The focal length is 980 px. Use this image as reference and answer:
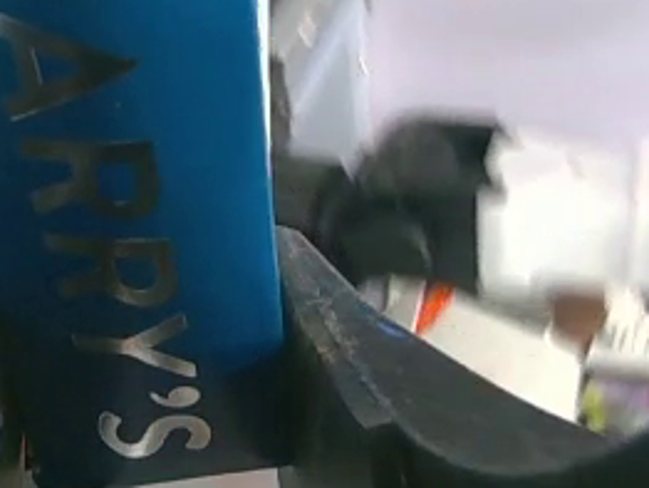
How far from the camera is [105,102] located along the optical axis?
8.5cm

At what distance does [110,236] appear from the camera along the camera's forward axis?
9.6cm

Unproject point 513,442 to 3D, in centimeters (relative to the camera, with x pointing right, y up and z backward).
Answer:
(1.3, -1.4, -7.3)

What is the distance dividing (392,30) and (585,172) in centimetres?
36.1

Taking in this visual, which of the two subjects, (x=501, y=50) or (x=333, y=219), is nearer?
(x=333, y=219)

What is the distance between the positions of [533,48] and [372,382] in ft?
2.339

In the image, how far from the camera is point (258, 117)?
9.0 centimetres

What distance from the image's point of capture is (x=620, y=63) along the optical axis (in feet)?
2.467

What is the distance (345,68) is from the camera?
76.5 centimetres

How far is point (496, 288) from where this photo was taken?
481 mm

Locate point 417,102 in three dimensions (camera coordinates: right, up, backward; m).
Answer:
(0.077, 0.120, -0.834)

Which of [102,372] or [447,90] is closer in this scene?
[102,372]

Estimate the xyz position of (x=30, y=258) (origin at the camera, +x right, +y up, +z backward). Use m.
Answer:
(-0.030, -0.002, -0.098)

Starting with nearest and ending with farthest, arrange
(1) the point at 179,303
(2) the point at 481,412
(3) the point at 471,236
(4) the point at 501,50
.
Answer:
1. (2) the point at 481,412
2. (1) the point at 179,303
3. (3) the point at 471,236
4. (4) the point at 501,50

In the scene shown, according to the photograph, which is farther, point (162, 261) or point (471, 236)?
point (471, 236)

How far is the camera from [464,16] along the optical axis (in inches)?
30.04

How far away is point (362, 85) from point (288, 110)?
0.197m

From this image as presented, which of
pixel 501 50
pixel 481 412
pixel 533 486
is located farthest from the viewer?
pixel 501 50

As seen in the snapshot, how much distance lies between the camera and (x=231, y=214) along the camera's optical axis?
97mm

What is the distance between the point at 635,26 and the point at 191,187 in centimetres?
69.2

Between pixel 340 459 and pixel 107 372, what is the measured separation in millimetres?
36

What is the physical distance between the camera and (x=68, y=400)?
11.3 centimetres
